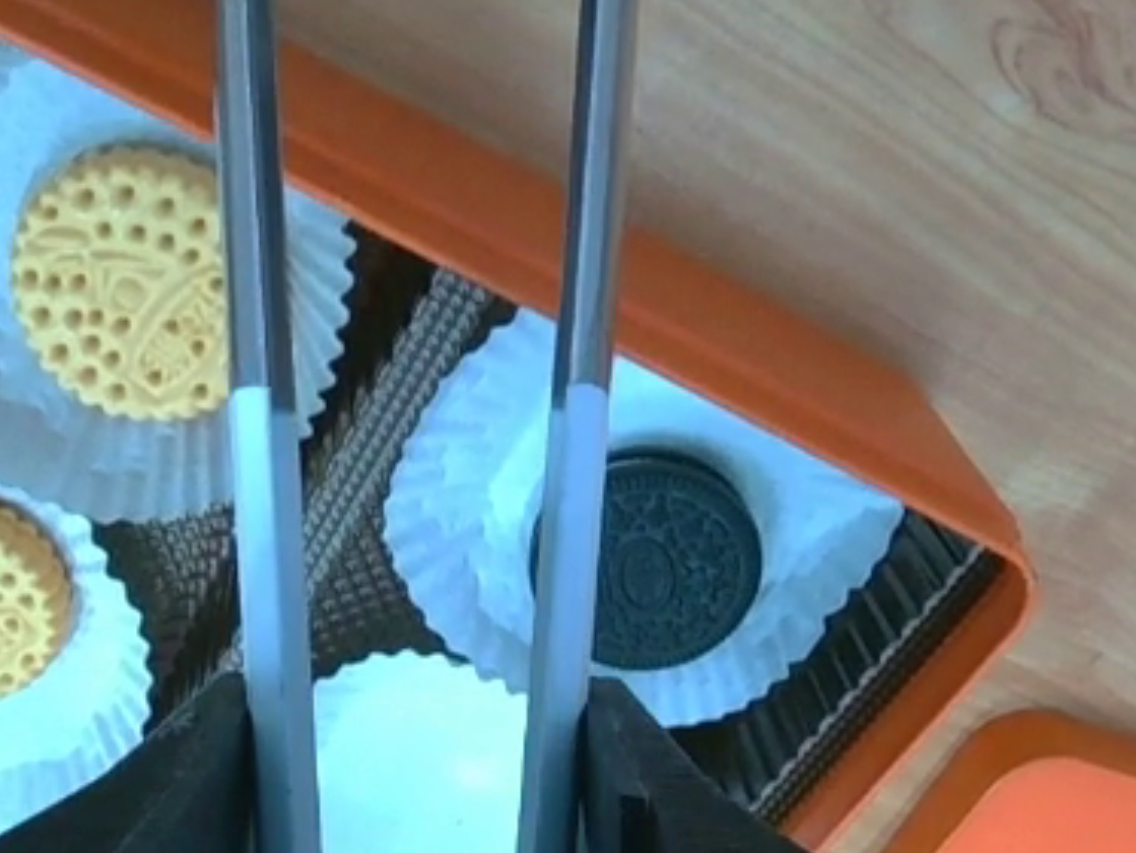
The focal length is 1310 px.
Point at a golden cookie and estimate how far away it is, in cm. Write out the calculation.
Location: (114, 251)
Opposite edges: (120, 147), (120, 415)
Apparent size = 415 - 147 = 268 px
Actual size ≈ 4.7 cm
Depth = focal length × actual size / apparent size = 1310 × 4.7 / 268 = 23.0 cm
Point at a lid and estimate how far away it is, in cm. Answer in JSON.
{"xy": [1073, 830], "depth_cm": 31.4}
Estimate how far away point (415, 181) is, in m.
0.19
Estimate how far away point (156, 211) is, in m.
0.22
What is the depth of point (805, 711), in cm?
25.2
